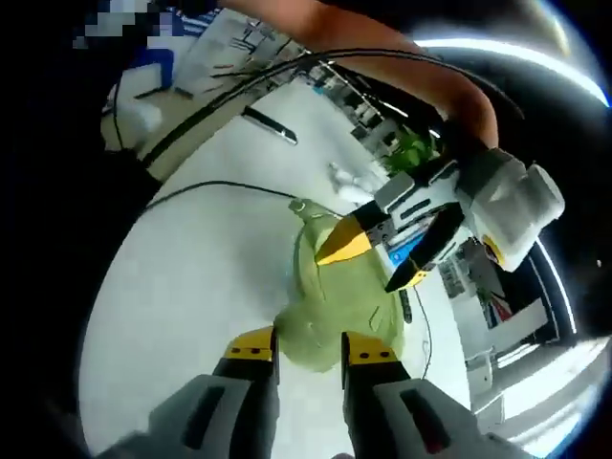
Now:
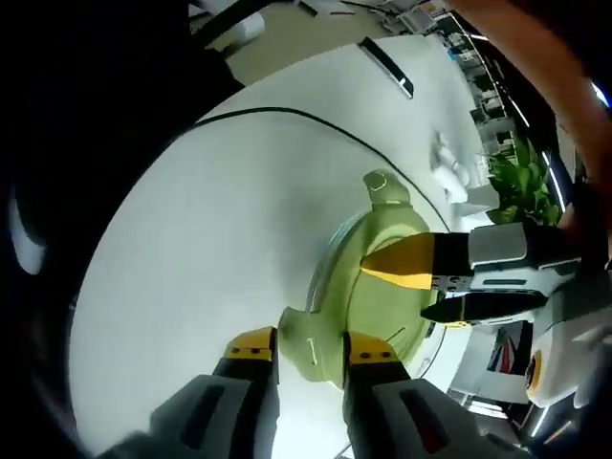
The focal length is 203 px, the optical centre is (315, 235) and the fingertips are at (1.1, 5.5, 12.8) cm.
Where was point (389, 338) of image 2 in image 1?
[370, 321]
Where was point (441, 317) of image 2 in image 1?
[402, 281]
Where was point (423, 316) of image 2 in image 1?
[389, 291]
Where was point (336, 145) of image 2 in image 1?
[256, 200]
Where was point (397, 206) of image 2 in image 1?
[321, 217]
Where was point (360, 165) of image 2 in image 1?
[280, 210]
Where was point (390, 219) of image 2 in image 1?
[321, 225]
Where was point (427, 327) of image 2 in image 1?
[401, 302]
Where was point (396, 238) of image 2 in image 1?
[330, 231]
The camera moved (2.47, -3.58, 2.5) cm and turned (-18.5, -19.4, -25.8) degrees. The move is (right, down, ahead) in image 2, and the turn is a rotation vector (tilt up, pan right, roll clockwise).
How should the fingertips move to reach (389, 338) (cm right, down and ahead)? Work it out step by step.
Match in image 1: (370, 321)
Lens distortion: too large to triangulate
Estimated depth ≈ 15.2 cm
Right of the camera ≈ 6.4 cm
Down from the camera ≈ 9.1 cm
From the fingertips = (right, down, depth) − fingertips = (6.4, 9.1, 15.2) − (1.1, 5.5, 12.8) = (5.3, 3.6, 2.4) cm
Would the fingertips close on that exact spot? no
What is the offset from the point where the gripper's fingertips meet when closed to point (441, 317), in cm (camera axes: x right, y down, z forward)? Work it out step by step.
Match in image 1: (402, 281)
Lens distortion: too large to triangulate
Estimated depth ≈ 15.5 cm
Right of the camera ≈ 12.0 cm
Down from the camera ≈ 7.9 cm
From the fingertips = (right, down, depth) − fingertips = (12.0, 7.9, 15.5) − (1.1, 5.5, 12.8) = (10.9, 2.4, 2.7) cm
Would the fingertips close on that exact spot? no
